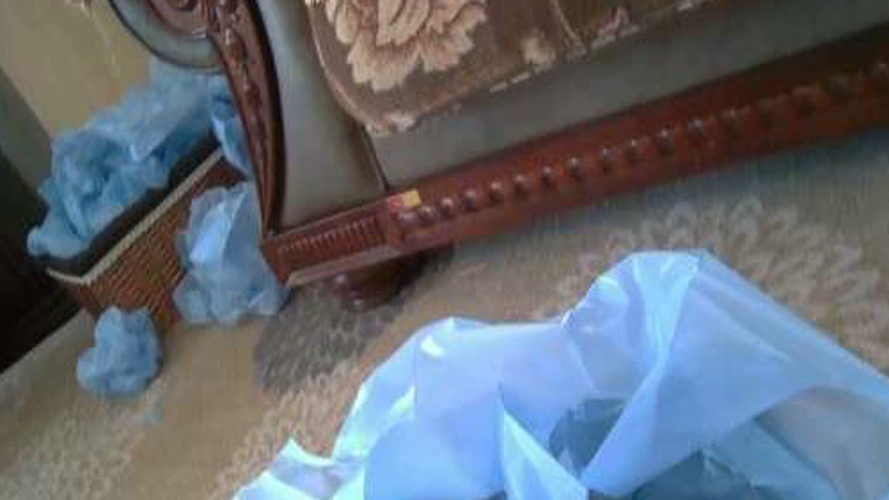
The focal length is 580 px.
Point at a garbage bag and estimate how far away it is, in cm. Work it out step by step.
Location: (123, 362)
Endpoints: (86, 351), (160, 351)
Span in the image = 160 - 86 = 74 px
Real span ≈ 14.7 cm
Depth = focal length × real span / span in the image = 580 × 14.7 / 74 = 115.2 cm
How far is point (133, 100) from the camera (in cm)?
150.5
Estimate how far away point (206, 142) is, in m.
1.386
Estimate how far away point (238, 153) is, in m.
1.347
